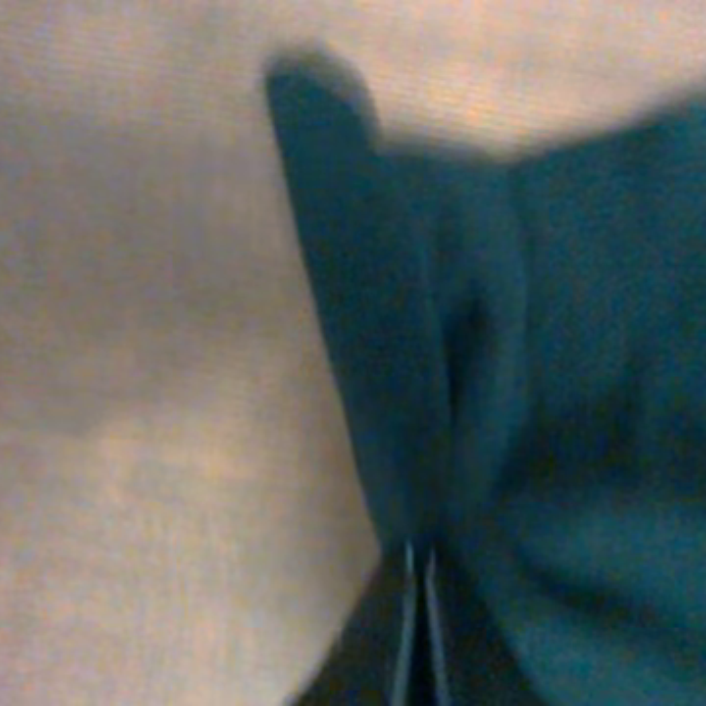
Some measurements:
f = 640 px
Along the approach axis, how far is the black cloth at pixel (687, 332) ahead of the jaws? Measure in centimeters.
The black cloth at pixel (687, 332): 9.7cm.
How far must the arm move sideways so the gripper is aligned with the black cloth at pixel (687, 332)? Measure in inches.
Approximately 3.0in to the right.
